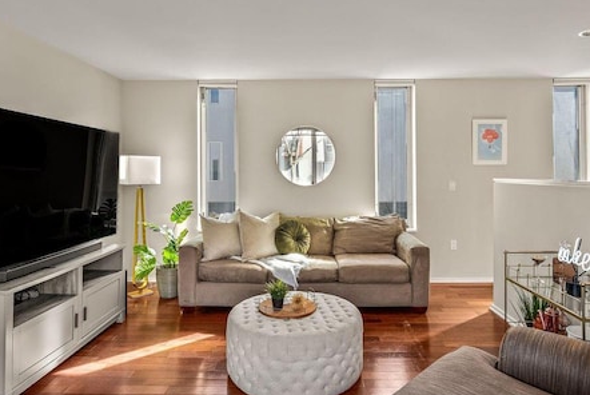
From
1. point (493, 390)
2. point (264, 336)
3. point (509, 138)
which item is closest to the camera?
point (493, 390)

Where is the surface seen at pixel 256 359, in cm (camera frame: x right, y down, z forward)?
(-22, 94, 249)

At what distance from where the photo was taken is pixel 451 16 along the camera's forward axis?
9.25 ft

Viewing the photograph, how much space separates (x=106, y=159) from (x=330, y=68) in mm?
2362

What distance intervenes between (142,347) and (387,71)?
352 cm

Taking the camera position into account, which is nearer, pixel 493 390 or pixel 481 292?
pixel 493 390

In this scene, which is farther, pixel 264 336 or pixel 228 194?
pixel 228 194

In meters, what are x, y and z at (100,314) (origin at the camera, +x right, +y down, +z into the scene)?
(-1.55, 0.93, 3.42)

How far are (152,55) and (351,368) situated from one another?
3.13m

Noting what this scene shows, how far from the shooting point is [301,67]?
13.9 ft

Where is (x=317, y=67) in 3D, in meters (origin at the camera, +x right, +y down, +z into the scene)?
(0.23, -1.36, 4.24)

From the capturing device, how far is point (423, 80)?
485 cm

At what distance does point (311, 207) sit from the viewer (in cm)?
496

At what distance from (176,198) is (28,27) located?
2.38 metres

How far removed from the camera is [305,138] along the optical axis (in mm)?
4905

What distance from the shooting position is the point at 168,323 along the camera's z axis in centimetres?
375

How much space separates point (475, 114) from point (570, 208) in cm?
214

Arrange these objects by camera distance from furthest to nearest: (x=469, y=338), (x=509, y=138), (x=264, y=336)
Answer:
1. (x=509, y=138)
2. (x=469, y=338)
3. (x=264, y=336)

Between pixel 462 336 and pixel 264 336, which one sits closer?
pixel 264 336

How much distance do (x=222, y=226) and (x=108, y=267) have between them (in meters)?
1.09

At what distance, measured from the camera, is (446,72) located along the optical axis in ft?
14.8

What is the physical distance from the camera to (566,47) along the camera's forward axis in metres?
3.56

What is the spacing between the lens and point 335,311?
9.28 ft
